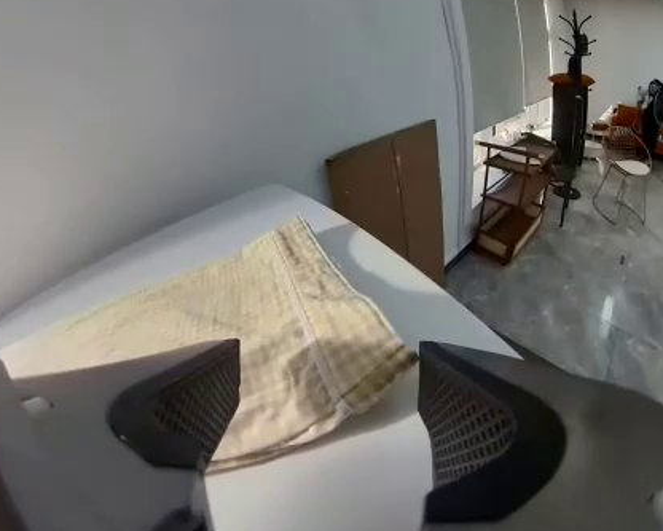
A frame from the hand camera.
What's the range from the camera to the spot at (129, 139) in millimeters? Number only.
395

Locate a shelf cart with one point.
(518, 198)

